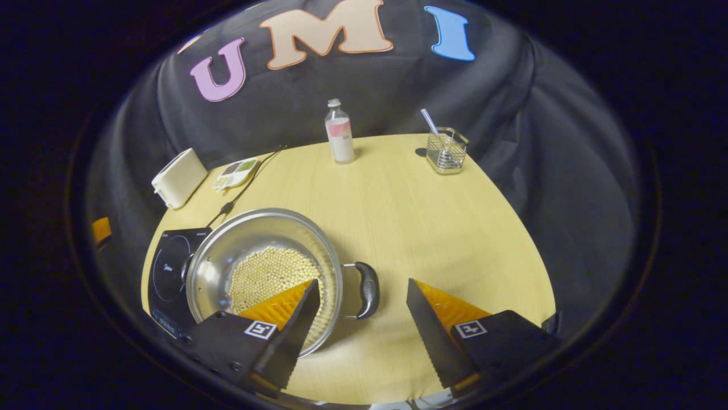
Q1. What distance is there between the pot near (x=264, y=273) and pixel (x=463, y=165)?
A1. 0.548 metres

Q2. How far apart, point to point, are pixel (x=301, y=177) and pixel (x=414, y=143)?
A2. 0.372 metres

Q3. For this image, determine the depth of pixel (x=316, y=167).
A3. 0.491 metres

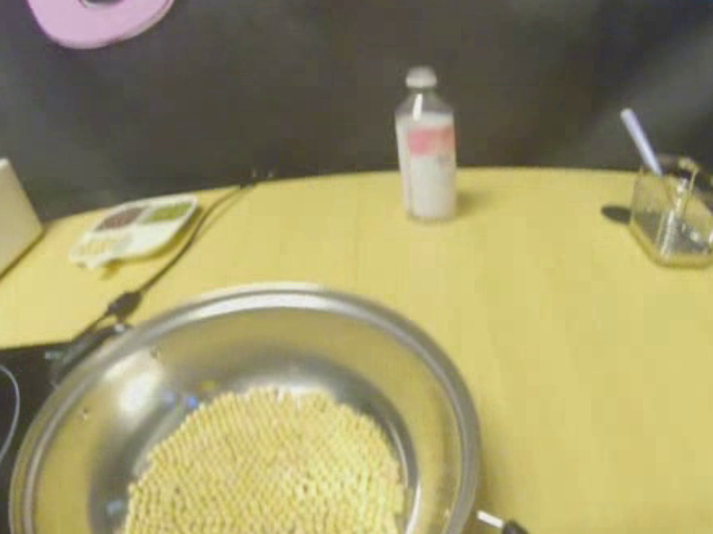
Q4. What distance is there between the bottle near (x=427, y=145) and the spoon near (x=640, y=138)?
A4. 0.233 metres

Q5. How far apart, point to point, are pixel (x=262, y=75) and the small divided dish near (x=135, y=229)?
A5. 0.290 metres

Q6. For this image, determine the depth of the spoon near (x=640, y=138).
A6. 0.502 metres

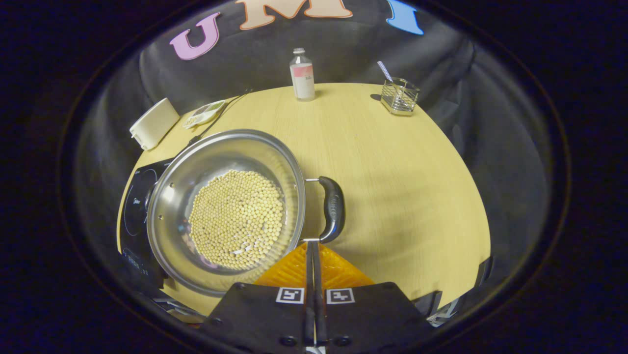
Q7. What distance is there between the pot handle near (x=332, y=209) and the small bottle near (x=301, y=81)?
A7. 0.393 metres

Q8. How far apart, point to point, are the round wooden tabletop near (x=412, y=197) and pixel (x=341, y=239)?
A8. 0.140 metres

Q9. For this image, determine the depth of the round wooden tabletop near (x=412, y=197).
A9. 0.224 metres

